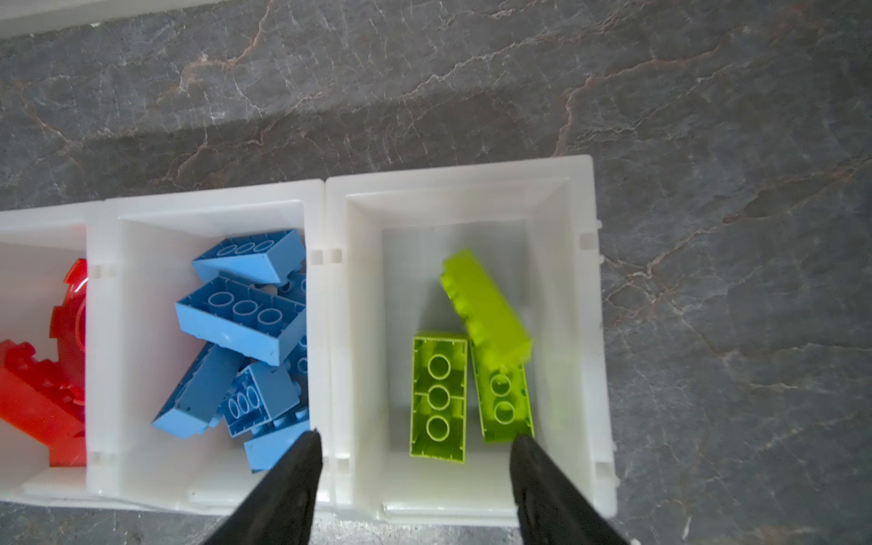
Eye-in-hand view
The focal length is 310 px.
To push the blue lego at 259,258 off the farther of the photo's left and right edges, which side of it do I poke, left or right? left
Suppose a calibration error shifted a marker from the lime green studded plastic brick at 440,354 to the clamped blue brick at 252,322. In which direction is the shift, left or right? left
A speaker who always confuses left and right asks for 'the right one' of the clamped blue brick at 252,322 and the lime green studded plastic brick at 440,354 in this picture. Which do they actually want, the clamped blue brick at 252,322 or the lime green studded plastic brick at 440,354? the clamped blue brick
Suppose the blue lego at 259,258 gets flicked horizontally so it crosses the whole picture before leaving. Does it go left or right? right
